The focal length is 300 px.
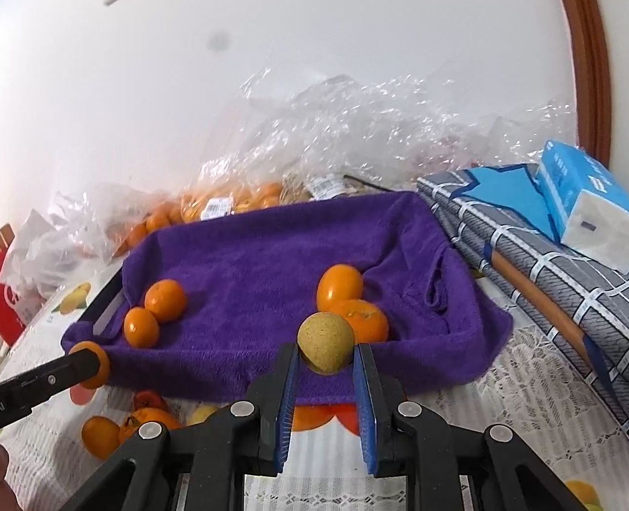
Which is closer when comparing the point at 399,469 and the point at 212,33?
the point at 399,469

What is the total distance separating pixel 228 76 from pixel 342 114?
0.198 m

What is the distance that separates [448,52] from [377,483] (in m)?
0.526

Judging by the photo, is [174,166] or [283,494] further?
[174,166]

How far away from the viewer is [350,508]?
0.104m

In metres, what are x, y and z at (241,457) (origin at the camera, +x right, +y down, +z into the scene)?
(-0.018, 0.048, 0.059)

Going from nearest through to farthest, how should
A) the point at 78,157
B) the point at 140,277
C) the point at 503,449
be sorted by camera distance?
the point at 503,449, the point at 140,277, the point at 78,157

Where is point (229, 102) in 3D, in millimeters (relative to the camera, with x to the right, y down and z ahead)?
(-140, -249, 432)

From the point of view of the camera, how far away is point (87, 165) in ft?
1.623

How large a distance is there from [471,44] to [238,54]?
1.208ft

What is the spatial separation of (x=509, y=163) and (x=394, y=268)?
0.269 meters

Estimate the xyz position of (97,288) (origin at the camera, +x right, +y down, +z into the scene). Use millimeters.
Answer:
(-306, 41, 342)

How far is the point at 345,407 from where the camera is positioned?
0.513 ft

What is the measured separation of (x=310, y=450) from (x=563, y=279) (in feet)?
0.591

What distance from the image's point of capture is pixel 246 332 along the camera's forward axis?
0.219 m

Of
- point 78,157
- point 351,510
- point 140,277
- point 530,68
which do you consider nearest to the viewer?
point 351,510

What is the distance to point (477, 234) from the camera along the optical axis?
0.213 metres

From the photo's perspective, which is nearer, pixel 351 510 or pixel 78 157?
pixel 351 510

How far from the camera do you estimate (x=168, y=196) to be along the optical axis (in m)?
0.490

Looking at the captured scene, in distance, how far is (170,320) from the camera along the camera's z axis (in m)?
0.241

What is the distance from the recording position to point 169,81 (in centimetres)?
41.3

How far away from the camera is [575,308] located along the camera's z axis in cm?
12.5

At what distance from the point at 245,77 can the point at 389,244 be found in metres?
0.354
